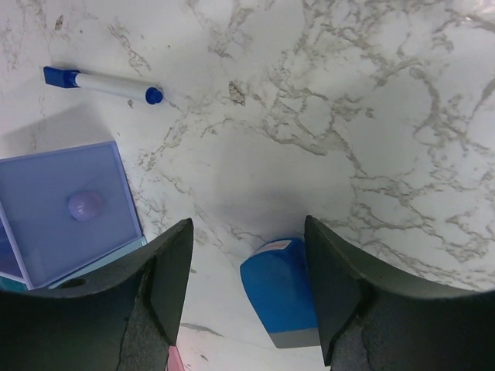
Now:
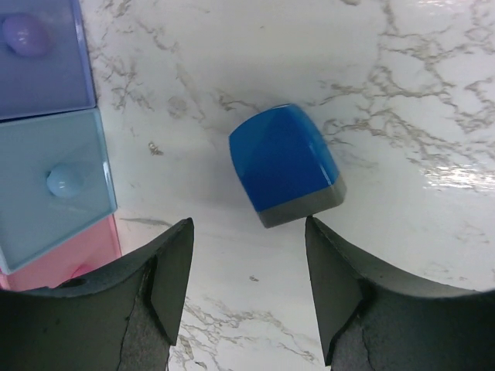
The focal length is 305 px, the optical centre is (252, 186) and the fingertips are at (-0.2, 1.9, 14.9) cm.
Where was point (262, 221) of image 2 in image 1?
[273, 341]
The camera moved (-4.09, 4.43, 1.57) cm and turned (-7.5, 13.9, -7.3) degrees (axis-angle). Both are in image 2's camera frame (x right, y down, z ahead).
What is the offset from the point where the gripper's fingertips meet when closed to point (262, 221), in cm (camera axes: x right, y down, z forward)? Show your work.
Match in image 1: (273, 341)
Lens distortion: small
With the camera's turn undone = (273, 341) rotated by (7.5, -13.9, 7.3) degrees = (183, 293)
Disparity in x = 183 - 262 = -79 px
Pixels from centre = 183 - 252 = -69 px
Depth = (focal length · move right - pixels from centre · move ahead) / disparity = (305 · (-4.09) - (-69) · 1.57) / (-79) = (-1247.45 - (-108.33)) / (-79) = -1139.12 / (-79) = 14.4 cm
Right of the camera = (x - centre x) · depth / focal length = (262 - 252) · 14.4 / 305 = 0.5 cm
Down from the camera = (y - centre y) · depth / focal length = (221 - 186) · 14.4 / 305 = 1.7 cm
Offset = (right, down, depth) - fingertips = (0.5, 1.7, 14.4) - (-0.2, 1.9, 14.9) = (0.7, -0.2, -0.5) cm
Between the fingers? yes
